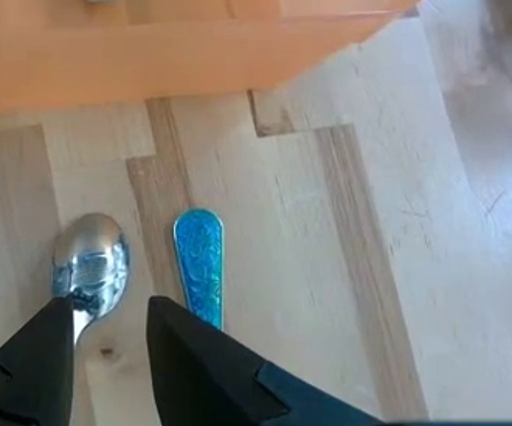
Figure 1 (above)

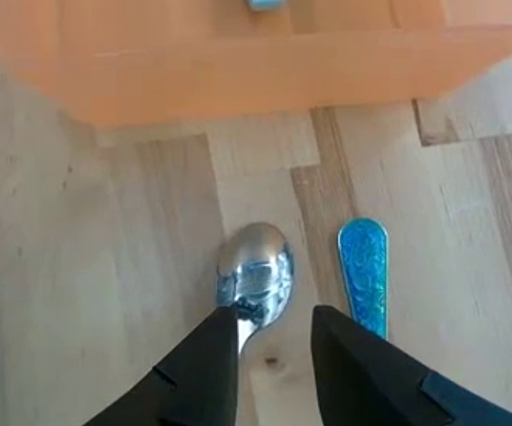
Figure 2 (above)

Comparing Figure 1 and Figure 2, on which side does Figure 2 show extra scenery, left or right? left
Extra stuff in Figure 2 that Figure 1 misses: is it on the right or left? left
